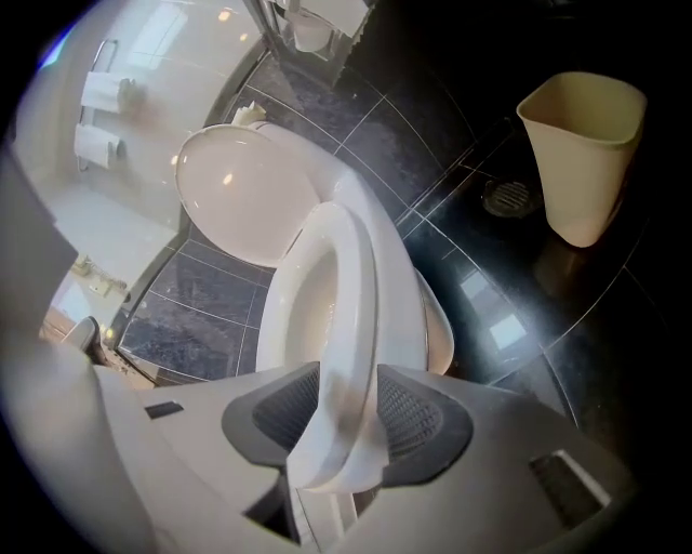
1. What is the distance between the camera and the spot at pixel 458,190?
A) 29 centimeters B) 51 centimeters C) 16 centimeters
B
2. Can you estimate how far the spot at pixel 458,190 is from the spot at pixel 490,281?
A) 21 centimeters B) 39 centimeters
B
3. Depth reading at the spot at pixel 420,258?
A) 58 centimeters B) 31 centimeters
A
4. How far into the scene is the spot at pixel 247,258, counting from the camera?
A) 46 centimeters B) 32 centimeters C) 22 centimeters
A
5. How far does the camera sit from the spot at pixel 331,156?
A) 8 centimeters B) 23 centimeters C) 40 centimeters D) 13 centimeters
C
